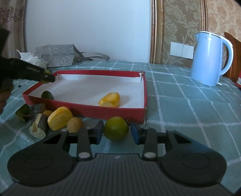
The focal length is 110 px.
Depth of pixel (64, 97) from the viewer?
(A) 17.9 in
(B) 29.0 in
(C) 11.0 in
-> (C) 11.0 in
How far into the scene is the box at (90, 107), counting from the camera?
(A) 5.0 in
(B) 3.2 in
(C) 7.7 in
(D) 11.8 in
-> (C) 7.7 in
Could you estimate how far the green fruit at (47, 95) is from the camera?
(A) 9.2 in
(B) 14.5 in
-> (A) 9.2 in
